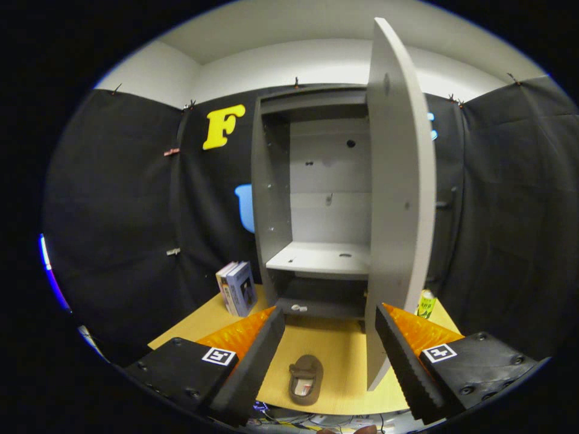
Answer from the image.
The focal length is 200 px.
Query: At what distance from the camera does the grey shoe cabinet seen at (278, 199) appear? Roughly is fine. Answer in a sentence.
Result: The estimated depth of the grey shoe cabinet seen at (278, 199) from the camera is 0.72 m.
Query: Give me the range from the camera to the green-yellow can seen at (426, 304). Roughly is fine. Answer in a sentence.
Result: From the viewpoint of this photo, the green-yellow can seen at (426, 304) is 0.56 m away.
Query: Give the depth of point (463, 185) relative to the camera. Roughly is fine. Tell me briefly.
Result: The distance from the camera to point (463, 185) is 0.77 m.
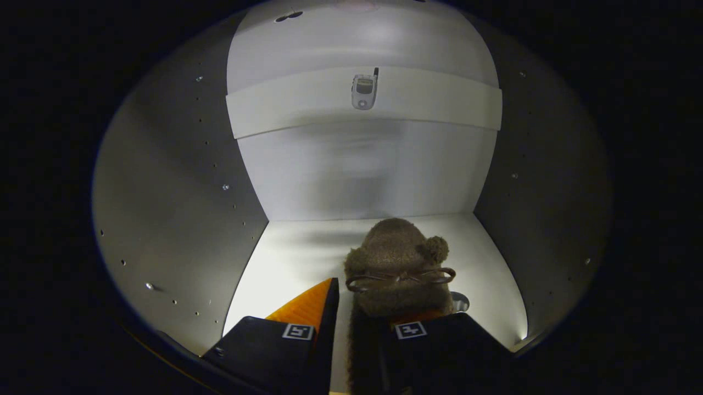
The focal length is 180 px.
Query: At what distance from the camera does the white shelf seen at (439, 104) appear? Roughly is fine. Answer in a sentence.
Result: The estimated depth of the white shelf seen at (439, 104) from the camera is 0.15 m.
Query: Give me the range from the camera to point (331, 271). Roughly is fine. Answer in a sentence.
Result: From the viewpoint of this photo, point (331, 271) is 0.18 m away.
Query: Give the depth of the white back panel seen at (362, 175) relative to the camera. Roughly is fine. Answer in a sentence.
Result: The distance from the camera to the white back panel seen at (362, 175) is 0.21 m.
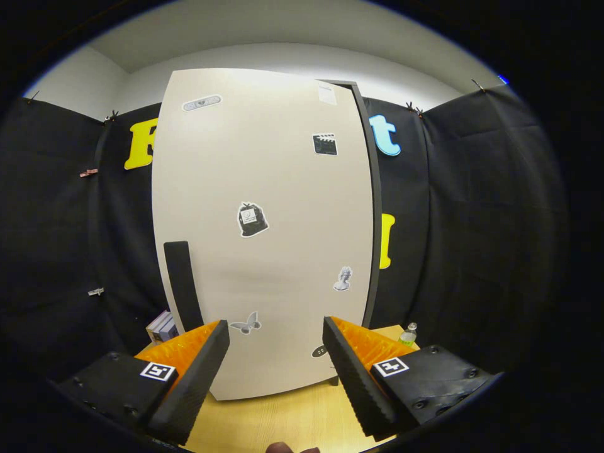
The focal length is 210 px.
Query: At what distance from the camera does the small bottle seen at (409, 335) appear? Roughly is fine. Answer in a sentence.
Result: The estimated depth of the small bottle seen at (409, 335) from the camera is 0.54 m.
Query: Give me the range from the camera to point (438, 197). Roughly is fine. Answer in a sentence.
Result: From the viewpoint of this photo, point (438, 197) is 0.89 m away.
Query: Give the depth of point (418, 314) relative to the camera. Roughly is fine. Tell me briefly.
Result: The distance from the camera to point (418, 314) is 0.94 m.
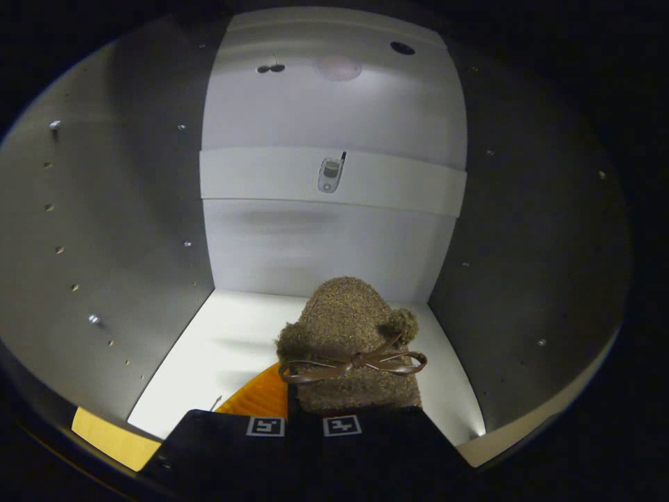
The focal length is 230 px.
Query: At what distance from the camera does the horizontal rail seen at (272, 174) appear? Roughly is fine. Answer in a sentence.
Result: The estimated depth of the horizontal rail seen at (272, 174) from the camera is 0.25 m.
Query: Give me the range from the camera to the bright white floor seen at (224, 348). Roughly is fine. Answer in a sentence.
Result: From the viewpoint of this photo, the bright white floor seen at (224, 348) is 0.20 m away.
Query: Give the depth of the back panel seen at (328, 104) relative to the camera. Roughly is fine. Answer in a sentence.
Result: The distance from the camera to the back panel seen at (328, 104) is 0.21 m.
